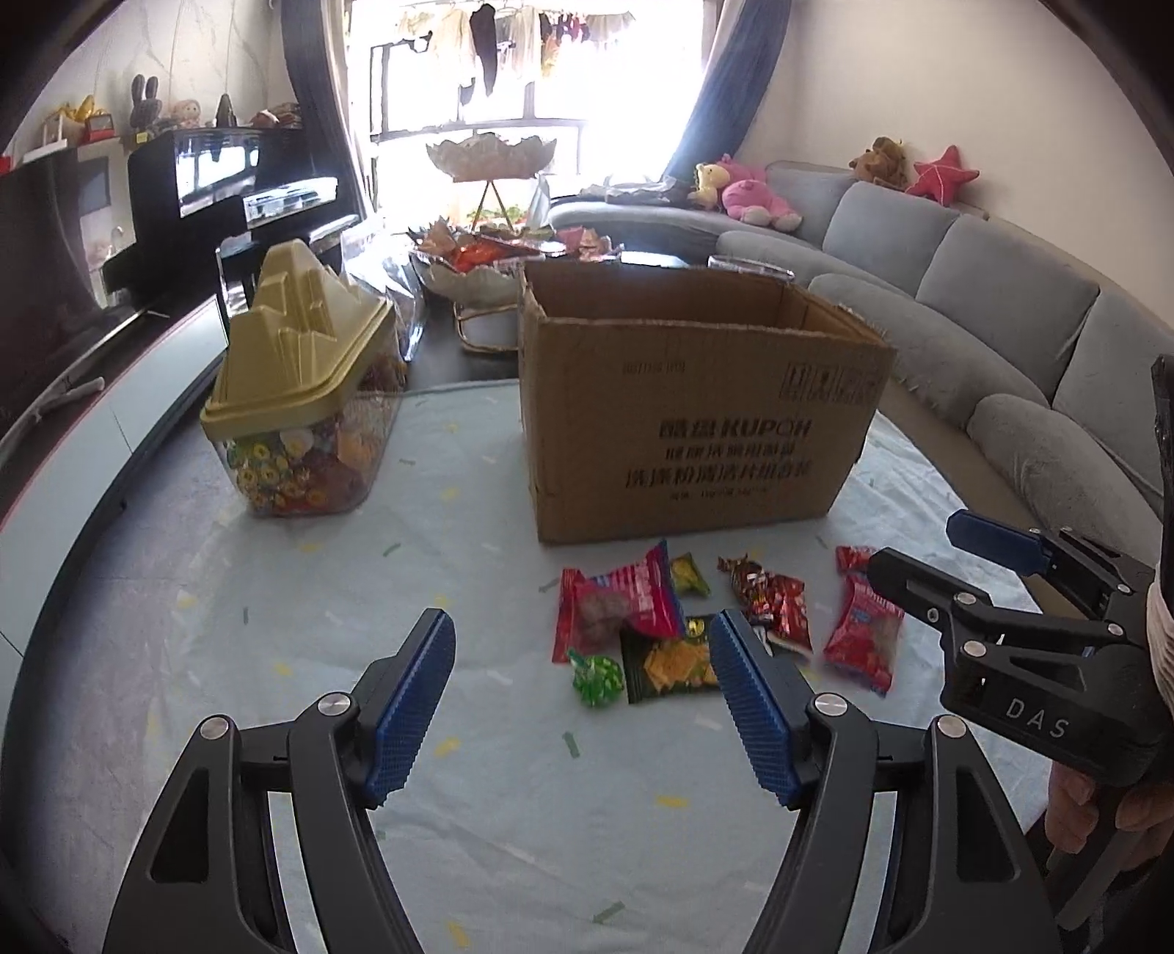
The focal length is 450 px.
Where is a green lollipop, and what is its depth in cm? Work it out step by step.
Location: (599, 679)
Opposite edges: (572, 678), (623, 678)
Span in pixels = 623 - 572 = 51 px
True span ~ 2.5 cm
Distance = focal length * true span / span in pixels = 450 * 2.5 / 51 = 22.1 cm
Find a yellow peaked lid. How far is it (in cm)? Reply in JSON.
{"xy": [309, 412], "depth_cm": 24.7}
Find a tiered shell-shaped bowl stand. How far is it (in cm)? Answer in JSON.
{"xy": [491, 161], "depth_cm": 45.8}
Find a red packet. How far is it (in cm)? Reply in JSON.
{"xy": [632, 602], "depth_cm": 22.2}
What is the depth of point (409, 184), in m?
3.05
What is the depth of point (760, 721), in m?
0.08
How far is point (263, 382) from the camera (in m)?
0.24
